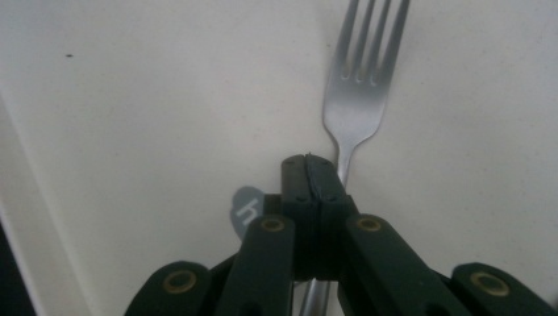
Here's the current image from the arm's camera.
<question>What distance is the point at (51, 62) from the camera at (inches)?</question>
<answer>5.1</answer>
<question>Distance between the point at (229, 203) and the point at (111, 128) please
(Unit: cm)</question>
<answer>6.2</answer>
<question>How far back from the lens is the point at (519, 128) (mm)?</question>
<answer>113</answer>
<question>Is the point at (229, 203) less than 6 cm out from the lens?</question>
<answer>Nope.</answer>
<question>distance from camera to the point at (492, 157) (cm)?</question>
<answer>11.2</answer>
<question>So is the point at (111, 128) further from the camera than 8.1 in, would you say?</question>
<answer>Nope.</answer>
